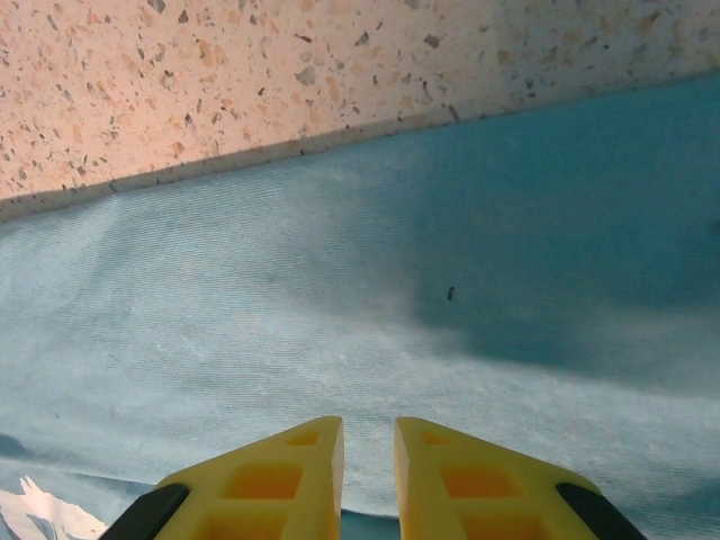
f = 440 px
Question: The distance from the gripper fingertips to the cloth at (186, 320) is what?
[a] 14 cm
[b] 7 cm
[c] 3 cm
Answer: b

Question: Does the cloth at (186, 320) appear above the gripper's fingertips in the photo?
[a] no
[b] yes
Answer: b

